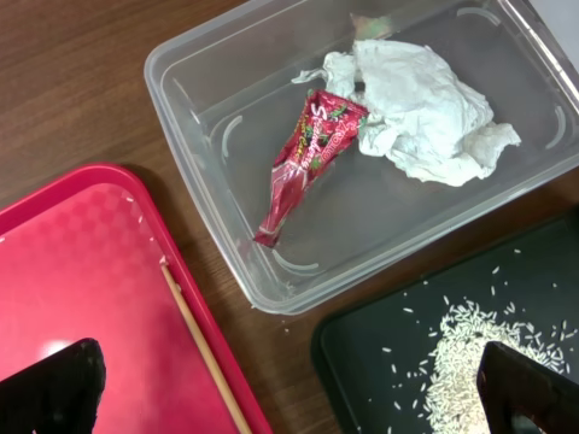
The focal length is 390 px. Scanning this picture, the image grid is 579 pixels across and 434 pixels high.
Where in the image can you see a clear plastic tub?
(224, 110)

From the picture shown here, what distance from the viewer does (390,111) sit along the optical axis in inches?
11.56

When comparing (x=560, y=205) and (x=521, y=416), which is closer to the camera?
(x=521, y=416)

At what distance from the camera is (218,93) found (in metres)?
0.321

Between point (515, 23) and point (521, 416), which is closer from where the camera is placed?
point (521, 416)

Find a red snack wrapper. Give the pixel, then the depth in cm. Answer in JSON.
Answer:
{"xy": [313, 158], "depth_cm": 31.6}

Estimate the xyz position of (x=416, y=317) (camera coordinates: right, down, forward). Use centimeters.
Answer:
(10.0, 7.9, 30.7)

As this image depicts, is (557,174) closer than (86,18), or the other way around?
(557,174)

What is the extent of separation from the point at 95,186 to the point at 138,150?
4.8cm

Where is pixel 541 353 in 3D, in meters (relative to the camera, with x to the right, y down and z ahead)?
(0.193, 0.105, 0.298)

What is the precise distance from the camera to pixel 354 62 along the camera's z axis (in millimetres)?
319

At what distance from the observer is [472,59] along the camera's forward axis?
0.344m

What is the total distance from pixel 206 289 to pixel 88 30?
0.273 metres

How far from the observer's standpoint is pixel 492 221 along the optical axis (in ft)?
1.051

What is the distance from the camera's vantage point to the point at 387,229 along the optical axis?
0.322m

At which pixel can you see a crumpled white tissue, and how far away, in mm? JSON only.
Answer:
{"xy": [421, 110], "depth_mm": 275}

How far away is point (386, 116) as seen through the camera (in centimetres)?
29.9

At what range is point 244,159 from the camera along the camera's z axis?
336mm

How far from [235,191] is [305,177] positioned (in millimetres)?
62

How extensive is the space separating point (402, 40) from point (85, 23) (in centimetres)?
30.0
